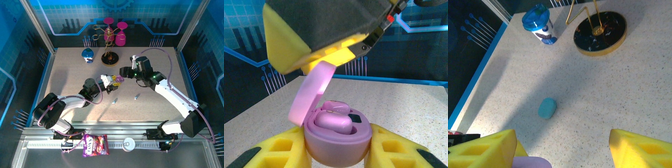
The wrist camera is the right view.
pixel (573, 140)/pixel (649, 123) closer to camera:
Pixel (649, 123).
farther from lens, pixel (658, 105) or pixel (528, 81):
Pixel (528, 81).
the blue-lidded cup seen at (538, 22) depth value:
41.6 centimetres.
the closed teal case seen at (547, 108) observed depth:
36.9 centimetres.
